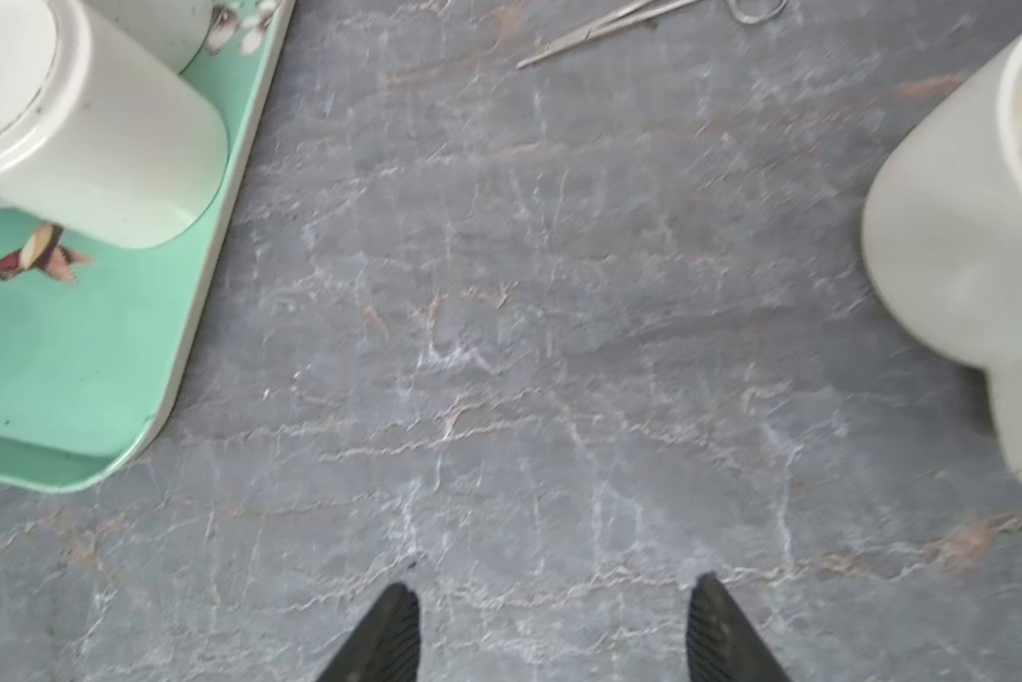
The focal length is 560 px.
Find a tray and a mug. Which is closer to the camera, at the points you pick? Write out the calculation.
Tray: at (7, 374), depth: about 27.8 cm
Mug: at (46, 115), depth: about 20.9 cm
Comparison: 20.9 < 27.8
Closer: mug
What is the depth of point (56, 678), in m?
0.241
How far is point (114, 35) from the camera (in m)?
0.232
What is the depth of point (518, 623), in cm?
21.6
